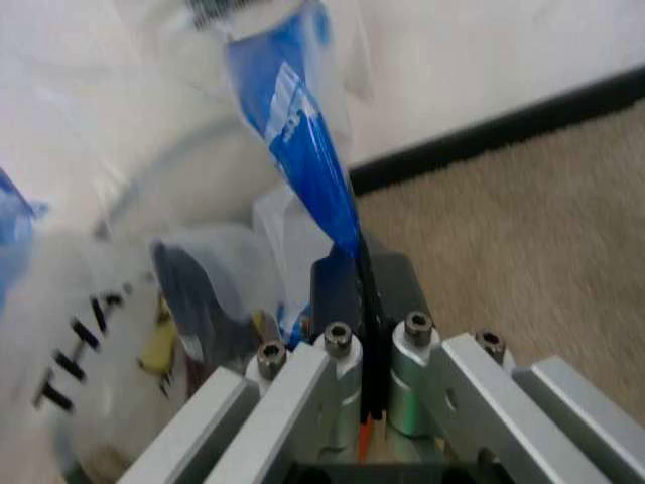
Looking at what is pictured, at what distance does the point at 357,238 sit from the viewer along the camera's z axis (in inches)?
4.71

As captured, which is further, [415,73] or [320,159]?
[415,73]

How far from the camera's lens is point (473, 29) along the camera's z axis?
411mm

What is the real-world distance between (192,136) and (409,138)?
32.5 cm

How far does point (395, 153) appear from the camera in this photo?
20.48 inches

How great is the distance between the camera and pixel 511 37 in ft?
1.38

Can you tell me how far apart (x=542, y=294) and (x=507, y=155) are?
7.40 inches

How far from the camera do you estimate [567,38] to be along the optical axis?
0.43 meters

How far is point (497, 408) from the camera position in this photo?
0.06 m

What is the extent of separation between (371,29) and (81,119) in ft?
1.31

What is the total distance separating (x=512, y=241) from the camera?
0.45 meters

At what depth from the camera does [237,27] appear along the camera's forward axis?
0.38m

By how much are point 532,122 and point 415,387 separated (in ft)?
1.76

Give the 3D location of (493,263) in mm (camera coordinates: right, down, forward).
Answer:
(235, 18, 441)

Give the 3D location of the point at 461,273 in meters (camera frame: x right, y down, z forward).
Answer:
(0.193, 0.029, 0.448)

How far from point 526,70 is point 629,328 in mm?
274

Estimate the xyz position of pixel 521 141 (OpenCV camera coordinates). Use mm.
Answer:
(319, -124, 513)

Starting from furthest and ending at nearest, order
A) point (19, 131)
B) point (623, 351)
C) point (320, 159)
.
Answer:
point (19, 131) → point (623, 351) → point (320, 159)

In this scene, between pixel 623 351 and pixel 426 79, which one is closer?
pixel 623 351

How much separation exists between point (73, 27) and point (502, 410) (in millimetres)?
495

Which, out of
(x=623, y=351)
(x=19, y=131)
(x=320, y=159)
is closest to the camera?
(x=320, y=159)

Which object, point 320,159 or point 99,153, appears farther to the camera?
point 99,153

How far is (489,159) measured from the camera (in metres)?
0.52
